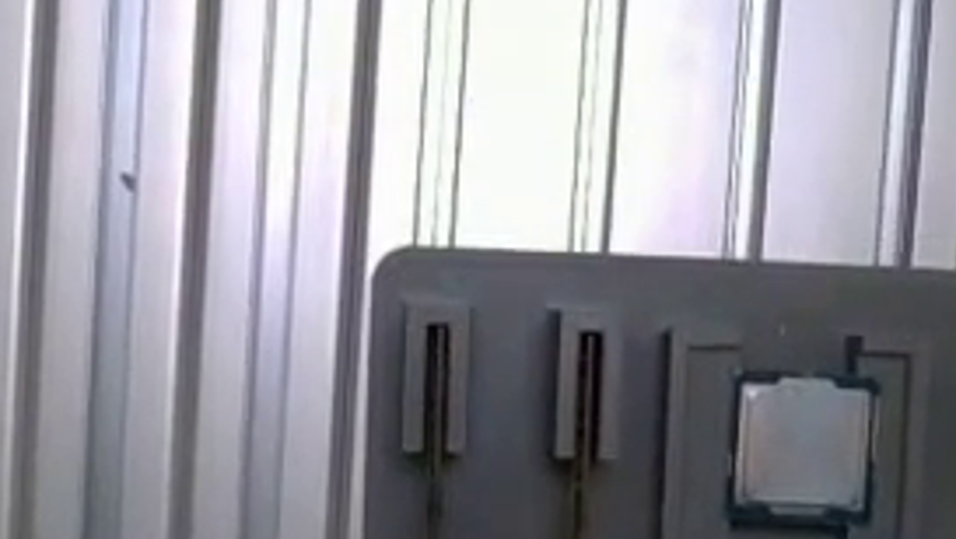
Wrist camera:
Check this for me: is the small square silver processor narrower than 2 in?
yes

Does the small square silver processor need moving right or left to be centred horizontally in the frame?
left

